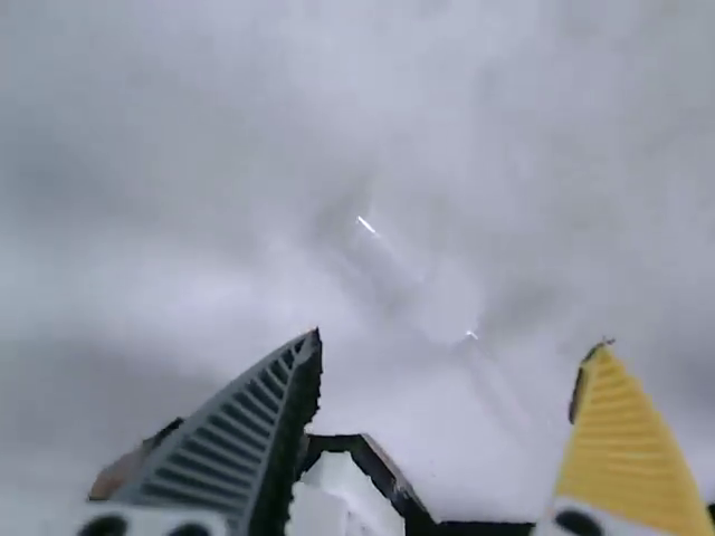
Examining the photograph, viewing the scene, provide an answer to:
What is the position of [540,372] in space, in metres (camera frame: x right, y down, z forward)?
(0.061, 0.035, 0.169)

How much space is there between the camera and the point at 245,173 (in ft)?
0.452

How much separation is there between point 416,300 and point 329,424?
0.059 m

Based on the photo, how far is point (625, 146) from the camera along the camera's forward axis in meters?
0.132

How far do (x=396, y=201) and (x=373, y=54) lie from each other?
0.038m

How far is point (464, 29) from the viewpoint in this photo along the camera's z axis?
11.7 cm

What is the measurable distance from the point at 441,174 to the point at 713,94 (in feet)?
0.231

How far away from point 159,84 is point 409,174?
0.219 feet

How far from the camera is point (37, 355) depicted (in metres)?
0.169

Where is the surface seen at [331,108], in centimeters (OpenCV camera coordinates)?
(-0.7, -4.0, 12.7)

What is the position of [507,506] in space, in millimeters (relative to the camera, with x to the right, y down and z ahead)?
(59, 94, 201)

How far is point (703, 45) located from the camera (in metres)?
0.121

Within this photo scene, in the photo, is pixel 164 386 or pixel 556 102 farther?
pixel 164 386

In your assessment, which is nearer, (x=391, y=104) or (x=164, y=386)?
(x=391, y=104)

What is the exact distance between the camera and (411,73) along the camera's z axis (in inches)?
4.76

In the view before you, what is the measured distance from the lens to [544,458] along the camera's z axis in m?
0.188

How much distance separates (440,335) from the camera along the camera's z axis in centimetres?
16.1

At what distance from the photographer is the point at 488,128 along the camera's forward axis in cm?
12.7

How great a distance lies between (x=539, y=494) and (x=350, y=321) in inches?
4.28

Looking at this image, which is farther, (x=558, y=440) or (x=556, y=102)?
(x=558, y=440)

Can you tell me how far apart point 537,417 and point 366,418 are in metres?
0.060
